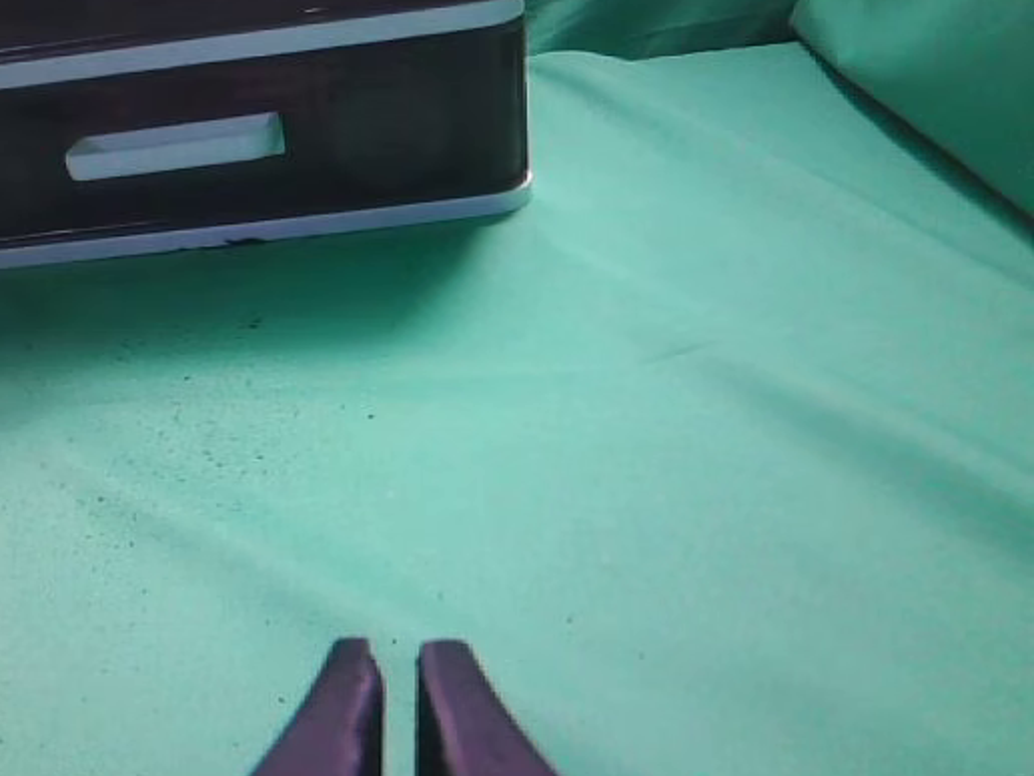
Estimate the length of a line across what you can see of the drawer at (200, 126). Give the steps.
Real size ≈ 7.8 cm
Opposite edges: (192, 66), (213, 225)
Size in pixels = √((213 − 192)² + (225 − 66)²) = 160 px
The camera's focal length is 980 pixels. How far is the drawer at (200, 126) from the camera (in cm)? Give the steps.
Depth = focal length × real size / size in pixels = 980 × 7.8 / 160 = 47.8 cm
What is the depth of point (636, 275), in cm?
42.5
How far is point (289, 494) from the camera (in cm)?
34.3
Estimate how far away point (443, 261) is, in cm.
46.1
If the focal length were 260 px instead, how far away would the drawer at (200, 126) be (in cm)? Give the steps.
Depth = focal length × real size / size in pixels = 260 × 7.8 / 160 = 12.7 cm
